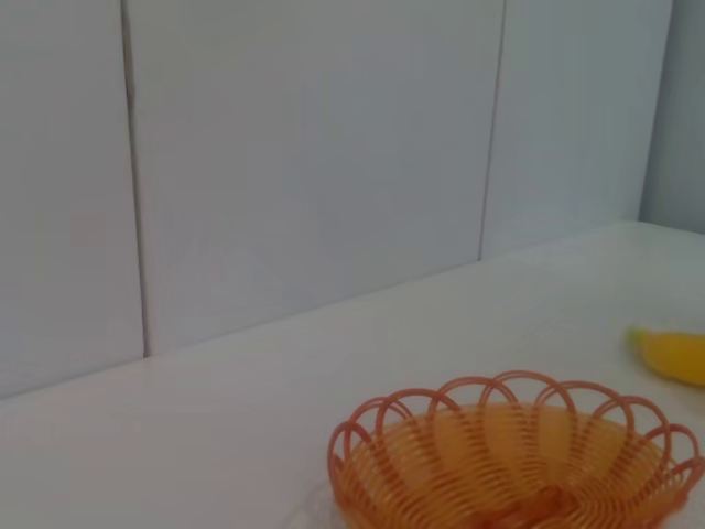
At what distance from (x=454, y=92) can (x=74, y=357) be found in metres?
0.402

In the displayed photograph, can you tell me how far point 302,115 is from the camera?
517 mm

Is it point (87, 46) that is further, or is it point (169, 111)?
point (169, 111)

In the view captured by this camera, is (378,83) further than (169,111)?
Yes

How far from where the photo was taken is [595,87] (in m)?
0.797

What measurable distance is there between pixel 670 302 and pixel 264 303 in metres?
0.375

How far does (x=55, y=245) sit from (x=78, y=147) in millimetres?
62

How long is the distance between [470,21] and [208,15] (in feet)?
0.905

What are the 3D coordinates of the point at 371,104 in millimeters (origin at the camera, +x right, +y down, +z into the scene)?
(22, -137, 562)

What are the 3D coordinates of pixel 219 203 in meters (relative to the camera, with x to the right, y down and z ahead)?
(-0.091, -0.047, 0.488)

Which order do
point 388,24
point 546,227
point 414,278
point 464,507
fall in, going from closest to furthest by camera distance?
1. point 464,507
2. point 388,24
3. point 414,278
4. point 546,227

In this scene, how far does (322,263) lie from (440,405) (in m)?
0.236

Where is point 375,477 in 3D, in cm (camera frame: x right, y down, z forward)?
(1.4, 9.6, 30.9)

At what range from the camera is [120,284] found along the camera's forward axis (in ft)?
1.490

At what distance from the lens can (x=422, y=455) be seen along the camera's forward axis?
32.9 cm

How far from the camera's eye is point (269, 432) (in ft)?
1.297

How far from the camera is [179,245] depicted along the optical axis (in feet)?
1.559

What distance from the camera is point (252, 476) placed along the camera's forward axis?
355 mm

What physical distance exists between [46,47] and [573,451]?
360 millimetres

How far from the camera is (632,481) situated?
31.9 cm

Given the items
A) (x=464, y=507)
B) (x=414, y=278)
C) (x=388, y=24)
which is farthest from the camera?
(x=414, y=278)

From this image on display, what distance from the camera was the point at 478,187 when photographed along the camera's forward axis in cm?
69.5
